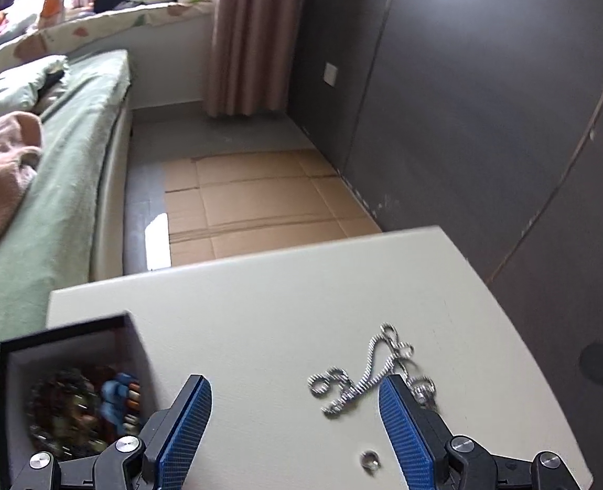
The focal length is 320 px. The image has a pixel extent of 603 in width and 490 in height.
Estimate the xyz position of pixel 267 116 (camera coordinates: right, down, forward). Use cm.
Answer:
(-18.1, -70.8, 166.9)

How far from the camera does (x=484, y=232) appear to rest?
68.5 cm

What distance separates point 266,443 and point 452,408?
0.501 feet

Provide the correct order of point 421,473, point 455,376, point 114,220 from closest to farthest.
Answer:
point 421,473
point 455,376
point 114,220

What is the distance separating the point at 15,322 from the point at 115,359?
0.14 m

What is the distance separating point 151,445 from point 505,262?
29.97 inches

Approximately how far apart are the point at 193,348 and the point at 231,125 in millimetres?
1502

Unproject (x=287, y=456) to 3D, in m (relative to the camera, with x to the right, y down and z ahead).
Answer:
(-0.009, 0.136, 0.178)

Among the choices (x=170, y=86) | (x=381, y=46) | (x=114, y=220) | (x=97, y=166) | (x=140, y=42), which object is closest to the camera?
(x=97, y=166)

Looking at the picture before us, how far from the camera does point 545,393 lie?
228 mm

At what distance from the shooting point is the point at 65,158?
410 mm

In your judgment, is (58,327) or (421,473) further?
(58,327)

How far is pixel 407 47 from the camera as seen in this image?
0.80 m

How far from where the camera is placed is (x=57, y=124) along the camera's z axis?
0.50m

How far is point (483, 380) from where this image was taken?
0.781ft

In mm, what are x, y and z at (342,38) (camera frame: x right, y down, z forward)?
(165, -833, 1090)

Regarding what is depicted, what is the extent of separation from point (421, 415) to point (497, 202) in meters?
0.71

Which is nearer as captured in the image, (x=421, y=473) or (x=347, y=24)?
(x=421, y=473)

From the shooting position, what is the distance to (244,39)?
4.111 feet

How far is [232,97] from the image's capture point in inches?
56.37

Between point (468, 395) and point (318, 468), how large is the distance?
0.14m

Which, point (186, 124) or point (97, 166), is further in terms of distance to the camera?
point (186, 124)

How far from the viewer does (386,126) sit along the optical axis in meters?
0.98
